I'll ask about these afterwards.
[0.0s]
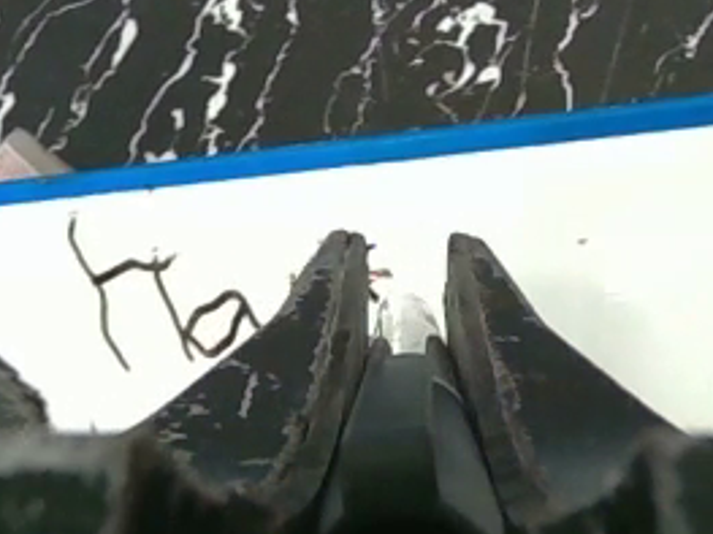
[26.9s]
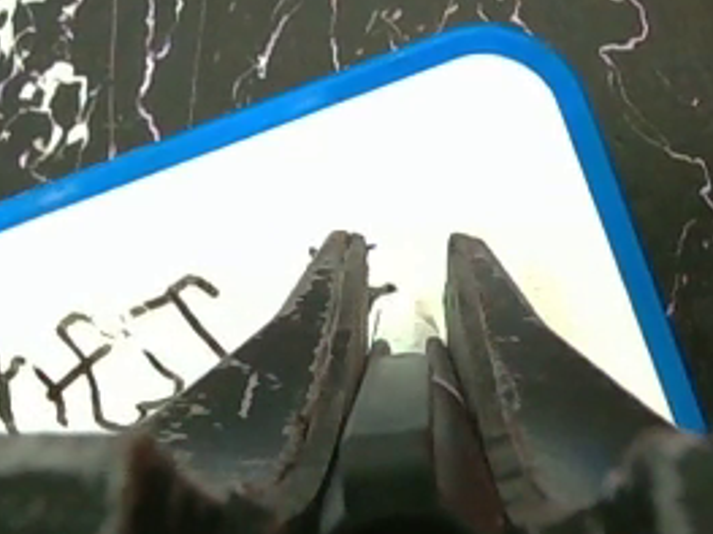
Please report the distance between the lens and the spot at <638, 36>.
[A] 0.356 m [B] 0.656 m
[A]
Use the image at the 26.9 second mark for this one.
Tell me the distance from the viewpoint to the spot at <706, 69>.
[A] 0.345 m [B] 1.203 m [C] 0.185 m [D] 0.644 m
[A]
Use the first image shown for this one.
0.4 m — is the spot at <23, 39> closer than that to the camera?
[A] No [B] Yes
[A]
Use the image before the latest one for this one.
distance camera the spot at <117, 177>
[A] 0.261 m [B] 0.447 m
[A]
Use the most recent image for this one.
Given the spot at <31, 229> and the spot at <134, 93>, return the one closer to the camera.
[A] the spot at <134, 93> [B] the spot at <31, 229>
[B]
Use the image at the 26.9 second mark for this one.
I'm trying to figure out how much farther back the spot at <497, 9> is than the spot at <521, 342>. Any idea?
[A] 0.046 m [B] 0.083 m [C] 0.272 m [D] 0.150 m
[C]
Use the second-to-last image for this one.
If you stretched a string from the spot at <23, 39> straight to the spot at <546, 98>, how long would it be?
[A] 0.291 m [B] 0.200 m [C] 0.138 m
[A]
